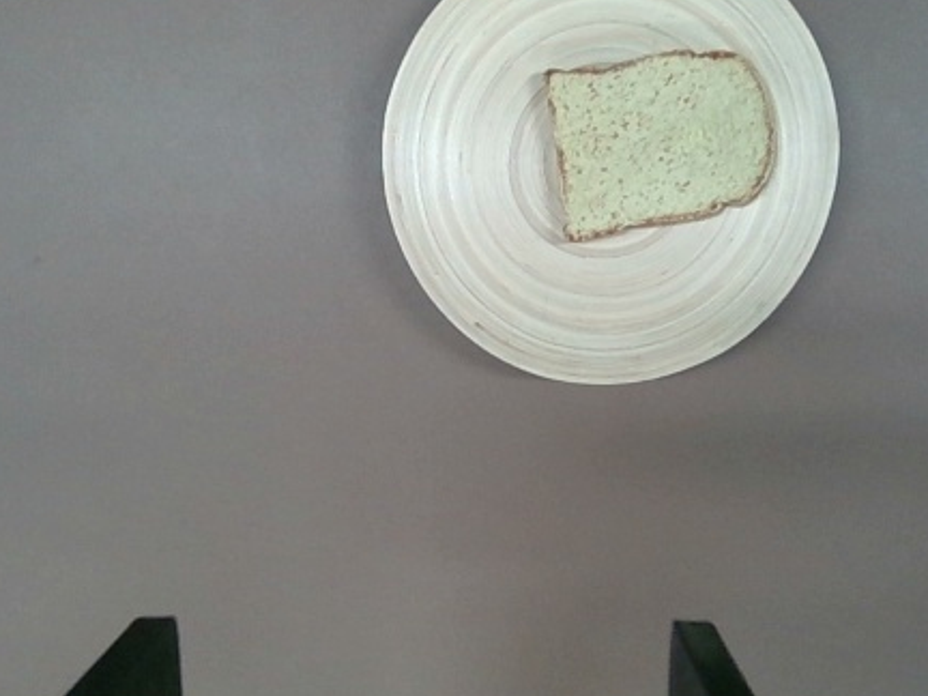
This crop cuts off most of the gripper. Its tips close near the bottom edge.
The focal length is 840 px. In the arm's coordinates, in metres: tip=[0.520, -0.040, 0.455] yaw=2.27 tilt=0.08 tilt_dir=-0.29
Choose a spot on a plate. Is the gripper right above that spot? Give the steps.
Plate: at (639, 303)
Going straight down, the gripper lands at: (503, 365)
Offset right in the image ~ 0.095 m
Offset up in the image ~ 0.039 m
Image right, in the arm's axes = (cos(yaw), sin(yaw)) = (cos(2.27), sin(2.27)) = (-0.644, 0.765)
Image up, in the arm's axes = (-sin(yaw), cos(yaw)) = (-0.765, -0.644)
Move = offset right * image right + offset up * image up = 0.095 * (-0.644, 0.765) + 0.039 * (-0.765, -0.644) = (-0.091, 0.048) m
Target = tip + move = (0.520, -0.040) + (-0.091, 0.048) = (0.429, 0.008) m
Length of the move = sqrt((-0.091)**2 + 0.048**2) = 0.103 m
Lined up (within 0.02 m)? 0.103 >= 0.02, so no
